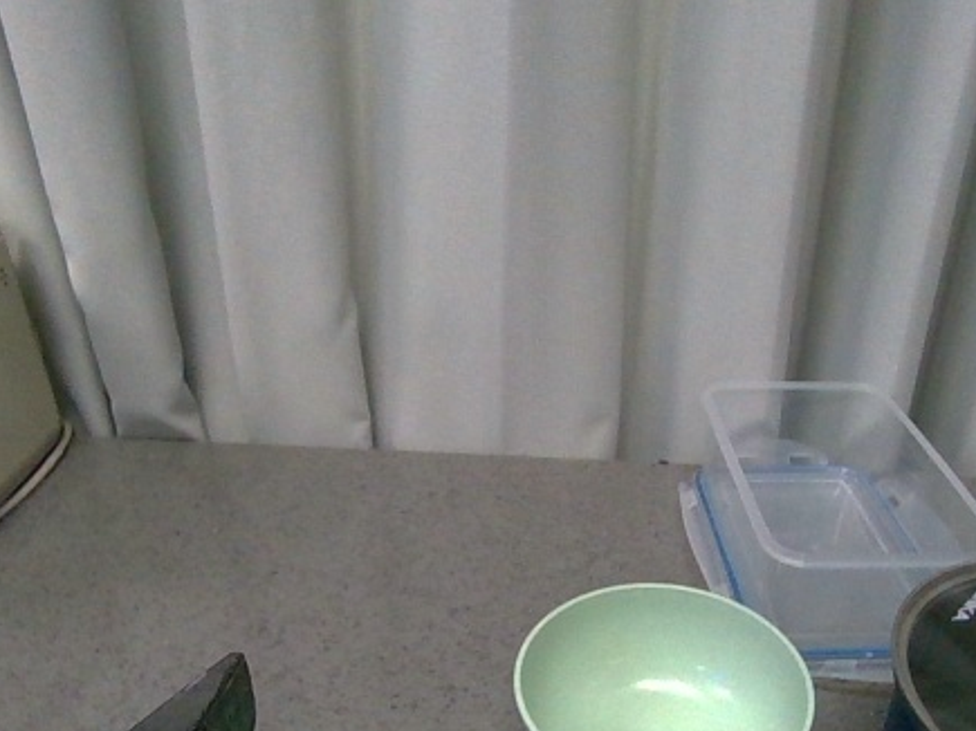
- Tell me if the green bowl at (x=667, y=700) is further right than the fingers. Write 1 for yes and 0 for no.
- 1
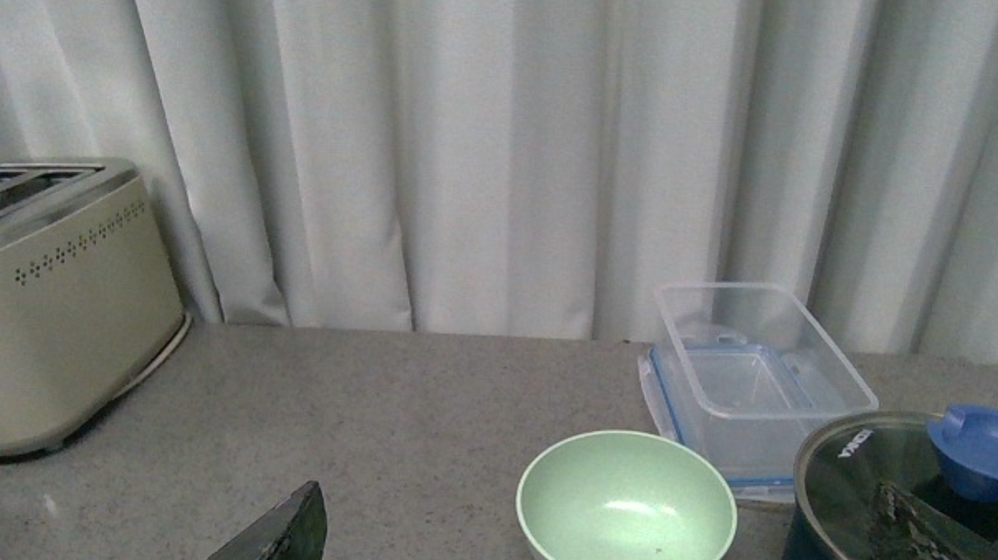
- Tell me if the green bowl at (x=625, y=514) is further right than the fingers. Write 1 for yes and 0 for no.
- 1
